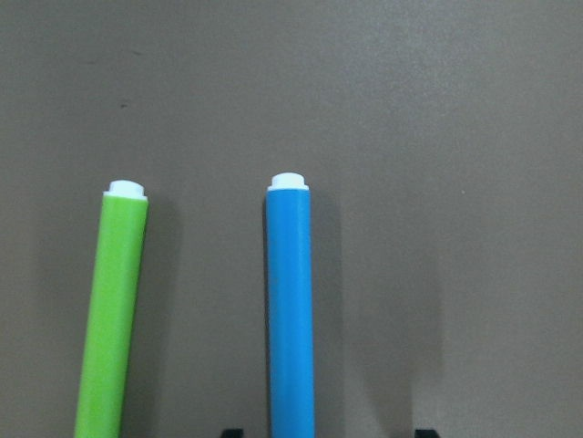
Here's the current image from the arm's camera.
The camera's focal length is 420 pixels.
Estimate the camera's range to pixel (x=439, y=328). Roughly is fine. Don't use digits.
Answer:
Sixteen centimetres.
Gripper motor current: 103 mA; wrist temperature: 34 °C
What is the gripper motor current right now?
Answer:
The gripper motor current is 103 mA.
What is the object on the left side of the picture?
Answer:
It is a green marker pen with a white end.
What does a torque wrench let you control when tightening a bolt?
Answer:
How much torque is applied
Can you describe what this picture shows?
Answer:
Two marker pens, one green and one blue, each with a white end, lie on a plain grey-brown surface, with small dark tips showing at the bottom edge.
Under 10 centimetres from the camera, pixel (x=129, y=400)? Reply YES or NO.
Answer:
NO.
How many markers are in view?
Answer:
There are two markers.
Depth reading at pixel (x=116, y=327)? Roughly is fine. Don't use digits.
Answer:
Fifteen centimetres.
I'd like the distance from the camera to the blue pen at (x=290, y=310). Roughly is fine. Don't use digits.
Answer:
Fifteen centimetres.
